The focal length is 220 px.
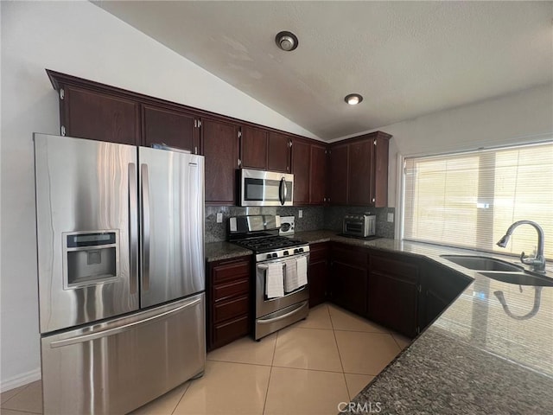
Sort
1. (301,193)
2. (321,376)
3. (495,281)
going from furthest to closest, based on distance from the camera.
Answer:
(301,193) > (321,376) > (495,281)

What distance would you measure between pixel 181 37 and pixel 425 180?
3139mm

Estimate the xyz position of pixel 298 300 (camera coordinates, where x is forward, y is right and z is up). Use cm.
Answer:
(254, 26, -109)

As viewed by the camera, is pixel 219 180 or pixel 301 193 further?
pixel 301 193

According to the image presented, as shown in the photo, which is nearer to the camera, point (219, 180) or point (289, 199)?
point (219, 180)

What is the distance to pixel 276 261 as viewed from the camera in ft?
7.56

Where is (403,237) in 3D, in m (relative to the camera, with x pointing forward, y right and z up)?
(2.91, 1.69, -0.40)

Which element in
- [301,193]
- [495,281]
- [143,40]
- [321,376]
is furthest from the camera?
[301,193]

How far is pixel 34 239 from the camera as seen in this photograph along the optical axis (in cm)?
177

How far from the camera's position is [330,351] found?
2117 millimetres

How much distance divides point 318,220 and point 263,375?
241cm

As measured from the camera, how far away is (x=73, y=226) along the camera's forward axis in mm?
1252

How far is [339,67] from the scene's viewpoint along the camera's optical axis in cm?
203

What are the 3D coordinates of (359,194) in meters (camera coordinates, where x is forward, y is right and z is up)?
(3.01, 1.15, 0.17)

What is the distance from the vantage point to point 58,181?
1211mm

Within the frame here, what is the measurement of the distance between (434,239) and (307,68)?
2465mm

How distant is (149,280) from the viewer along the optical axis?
1511mm

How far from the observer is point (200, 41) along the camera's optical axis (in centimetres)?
210

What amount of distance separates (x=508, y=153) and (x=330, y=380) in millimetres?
2730

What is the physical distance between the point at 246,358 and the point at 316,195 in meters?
2.22

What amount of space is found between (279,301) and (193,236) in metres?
1.23

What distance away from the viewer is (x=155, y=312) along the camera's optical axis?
1.54 metres

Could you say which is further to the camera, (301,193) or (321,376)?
(301,193)
